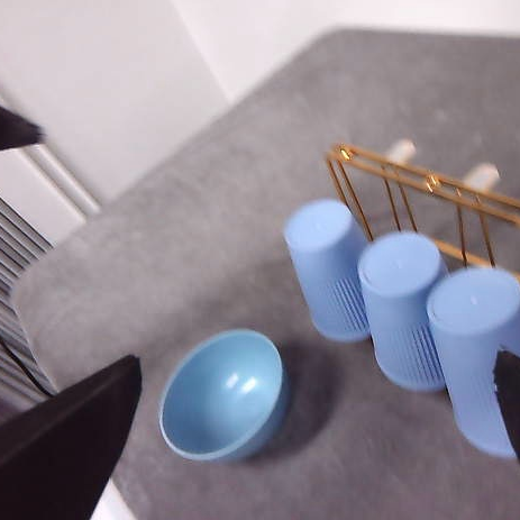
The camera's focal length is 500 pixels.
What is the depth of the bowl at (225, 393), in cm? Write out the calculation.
Physical size ≈ 12.3 cm
Opposite edges: (223, 331), (223, 461)
Size in the image = 461 - 331 = 130 px
Distance = focal length × physical size / size in the image = 500 × 12.3 / 130 = 47.3 cm
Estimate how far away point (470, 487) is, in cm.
37.5
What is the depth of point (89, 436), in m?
0.099
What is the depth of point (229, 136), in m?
0.893
